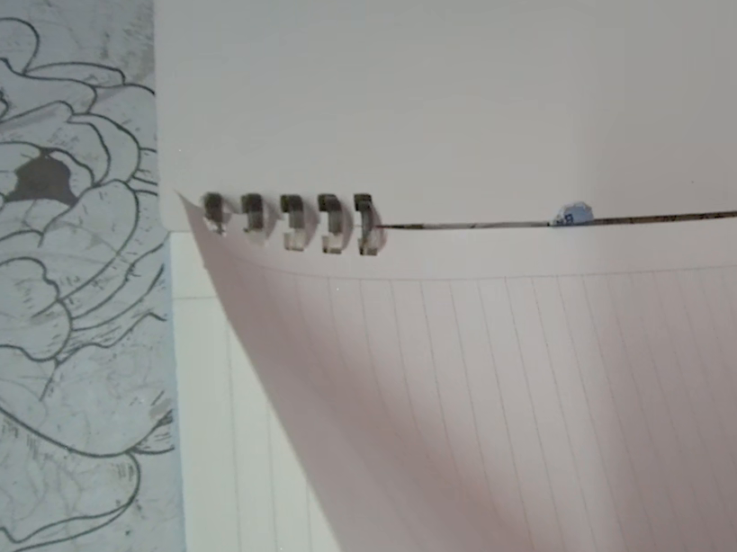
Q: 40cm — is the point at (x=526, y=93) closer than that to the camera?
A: yes
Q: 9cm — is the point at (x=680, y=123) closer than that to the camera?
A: no
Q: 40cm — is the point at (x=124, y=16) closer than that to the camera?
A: yes
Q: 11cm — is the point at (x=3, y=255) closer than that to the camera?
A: no
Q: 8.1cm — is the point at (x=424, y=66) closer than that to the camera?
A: no
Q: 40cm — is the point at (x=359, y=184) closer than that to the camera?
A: yes
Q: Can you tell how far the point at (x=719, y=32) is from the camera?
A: Maybe 19.6cm.
